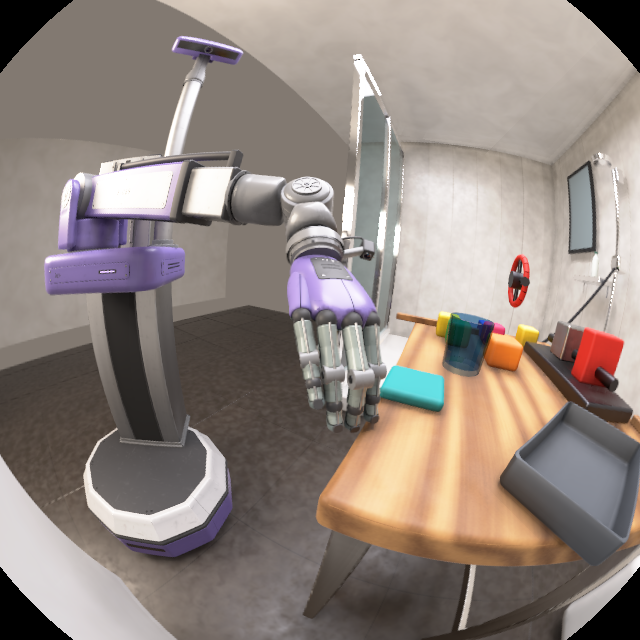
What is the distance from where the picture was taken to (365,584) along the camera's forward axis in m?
0.445

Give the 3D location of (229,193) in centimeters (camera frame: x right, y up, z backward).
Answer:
(-11.8, 16.5, -27.3)

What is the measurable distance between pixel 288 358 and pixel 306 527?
1622 mm

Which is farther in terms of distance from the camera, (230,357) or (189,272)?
(189,272)

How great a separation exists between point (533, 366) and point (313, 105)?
9.024 ft

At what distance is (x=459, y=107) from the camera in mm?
1358

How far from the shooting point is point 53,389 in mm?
991

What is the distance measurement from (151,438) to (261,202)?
90.6 cm

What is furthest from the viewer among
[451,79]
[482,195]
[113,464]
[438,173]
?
[438,173]

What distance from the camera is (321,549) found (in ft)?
1.941

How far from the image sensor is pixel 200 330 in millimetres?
2722

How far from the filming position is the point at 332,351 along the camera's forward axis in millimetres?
181

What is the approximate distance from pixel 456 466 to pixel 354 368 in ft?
0.375

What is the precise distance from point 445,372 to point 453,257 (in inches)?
104.11

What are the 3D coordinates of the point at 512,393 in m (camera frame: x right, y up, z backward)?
(0.257, -0.098, -0.243)

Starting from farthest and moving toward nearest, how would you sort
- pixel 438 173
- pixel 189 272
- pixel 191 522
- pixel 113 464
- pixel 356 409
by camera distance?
pixel 189 272, pixel 438 173, pixel 113 464, pixel 191 522, pixel 356 409

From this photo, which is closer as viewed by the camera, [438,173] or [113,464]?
[113,464]

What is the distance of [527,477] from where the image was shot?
0.308 feet

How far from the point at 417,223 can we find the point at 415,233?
4.93 inches

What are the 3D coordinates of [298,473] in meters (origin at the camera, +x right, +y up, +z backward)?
(-0.099, -0.707, -0.966)

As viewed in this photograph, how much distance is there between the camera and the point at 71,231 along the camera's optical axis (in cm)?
29.0

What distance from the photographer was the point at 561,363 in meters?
0.279
